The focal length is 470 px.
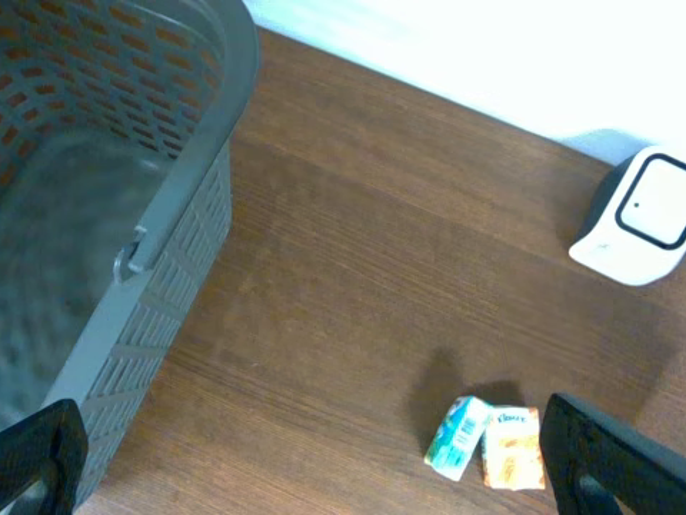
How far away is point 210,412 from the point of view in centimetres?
47.0

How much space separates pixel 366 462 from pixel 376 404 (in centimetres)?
5.9

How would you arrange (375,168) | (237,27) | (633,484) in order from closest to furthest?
(633,484), (237,27), (375,168)

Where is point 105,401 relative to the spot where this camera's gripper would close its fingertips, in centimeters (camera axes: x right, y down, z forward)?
(-15.1, 6.1, 20.2)

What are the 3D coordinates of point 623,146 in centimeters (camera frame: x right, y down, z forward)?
(32.9, -13.0, 56.0)

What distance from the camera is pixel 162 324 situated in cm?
37.2

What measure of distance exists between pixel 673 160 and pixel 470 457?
36.9 cm

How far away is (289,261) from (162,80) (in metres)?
0.230

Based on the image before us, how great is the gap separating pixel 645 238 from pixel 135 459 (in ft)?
1.861

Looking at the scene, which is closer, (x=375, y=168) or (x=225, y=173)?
(x=225, y=173)

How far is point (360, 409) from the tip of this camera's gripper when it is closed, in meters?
0.410

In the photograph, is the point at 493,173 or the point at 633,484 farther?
the point at 493,173

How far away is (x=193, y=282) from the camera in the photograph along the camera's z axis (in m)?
0.430

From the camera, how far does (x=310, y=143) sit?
561 mm

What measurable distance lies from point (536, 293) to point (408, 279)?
147mm

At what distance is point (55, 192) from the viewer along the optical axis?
48.6 centimetres

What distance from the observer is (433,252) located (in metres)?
0.538

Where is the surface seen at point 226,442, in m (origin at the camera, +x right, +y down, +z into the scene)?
(-0.119, 0.188, 0.464)

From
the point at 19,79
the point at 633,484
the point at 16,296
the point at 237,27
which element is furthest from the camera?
the point at 16,296

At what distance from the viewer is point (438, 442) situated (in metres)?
0.451

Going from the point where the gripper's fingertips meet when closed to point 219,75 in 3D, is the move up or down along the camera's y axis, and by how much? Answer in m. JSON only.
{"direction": "up", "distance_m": 0.136}

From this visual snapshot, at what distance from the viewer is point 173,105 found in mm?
392

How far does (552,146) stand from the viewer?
588mm

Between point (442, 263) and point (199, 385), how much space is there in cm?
29.7

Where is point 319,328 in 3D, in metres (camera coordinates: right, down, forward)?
(-0.026, 0.077, 0.503)

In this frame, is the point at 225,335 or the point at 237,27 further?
the point at 225,335

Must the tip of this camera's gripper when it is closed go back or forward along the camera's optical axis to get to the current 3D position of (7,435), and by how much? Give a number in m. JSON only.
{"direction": "back", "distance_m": 0.021}
